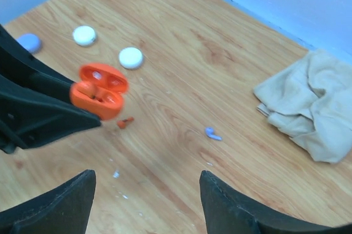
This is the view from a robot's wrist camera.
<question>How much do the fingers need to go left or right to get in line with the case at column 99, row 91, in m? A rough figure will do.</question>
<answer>Left by 0.05 m</answer>
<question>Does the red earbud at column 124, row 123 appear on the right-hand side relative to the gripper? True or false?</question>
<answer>False</answer>
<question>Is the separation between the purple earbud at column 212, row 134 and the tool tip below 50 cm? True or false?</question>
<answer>True</answer>
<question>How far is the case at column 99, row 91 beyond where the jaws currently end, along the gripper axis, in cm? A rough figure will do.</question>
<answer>About 10 cm</answer>
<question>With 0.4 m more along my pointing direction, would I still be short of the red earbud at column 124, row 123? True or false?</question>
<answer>False</answer>
